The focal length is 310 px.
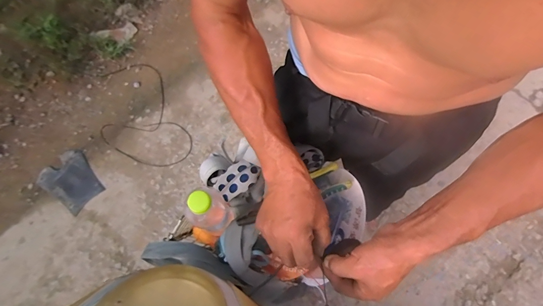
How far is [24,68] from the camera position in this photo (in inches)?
64.93

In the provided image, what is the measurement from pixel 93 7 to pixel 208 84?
0.799m

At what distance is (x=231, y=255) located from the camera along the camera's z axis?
0.522 meters

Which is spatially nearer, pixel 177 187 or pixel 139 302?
pixel 139 302

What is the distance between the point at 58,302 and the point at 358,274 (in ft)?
4.547

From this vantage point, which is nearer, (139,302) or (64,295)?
(139,302)

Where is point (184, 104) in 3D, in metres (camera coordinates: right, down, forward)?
(-0.453, -0.253, 1.612)

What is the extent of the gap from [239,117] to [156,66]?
150.0 cm

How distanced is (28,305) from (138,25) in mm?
1458

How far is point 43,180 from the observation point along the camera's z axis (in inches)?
58.82

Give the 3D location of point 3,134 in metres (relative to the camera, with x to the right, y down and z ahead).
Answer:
(-1.337, -0.092, 1.545)

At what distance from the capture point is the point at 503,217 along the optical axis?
1.127 feet

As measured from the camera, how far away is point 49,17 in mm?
1556

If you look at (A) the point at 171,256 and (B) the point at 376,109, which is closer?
(B) the point at 376,109

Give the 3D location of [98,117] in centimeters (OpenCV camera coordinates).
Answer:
(-88.3, -17.9, 157.9)

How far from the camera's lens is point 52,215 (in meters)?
1.423

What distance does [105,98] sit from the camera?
1.636 meters

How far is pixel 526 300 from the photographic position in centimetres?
122.3

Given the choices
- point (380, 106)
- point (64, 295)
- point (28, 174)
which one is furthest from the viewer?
point (28, 174)

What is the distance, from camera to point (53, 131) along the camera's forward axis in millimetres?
1589

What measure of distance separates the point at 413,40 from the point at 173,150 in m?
1.372

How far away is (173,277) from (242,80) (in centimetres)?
25.4

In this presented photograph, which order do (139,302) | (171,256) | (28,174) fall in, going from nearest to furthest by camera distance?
(139,302), (171,256), (28,174)
